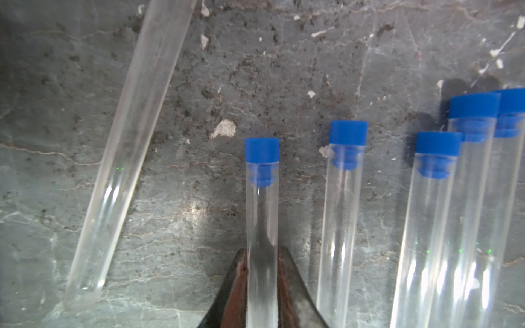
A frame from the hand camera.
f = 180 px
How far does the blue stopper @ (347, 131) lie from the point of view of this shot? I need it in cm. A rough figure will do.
8cm
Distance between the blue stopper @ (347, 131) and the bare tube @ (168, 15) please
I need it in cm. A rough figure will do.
9cm
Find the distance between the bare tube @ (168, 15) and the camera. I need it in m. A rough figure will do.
0.08m
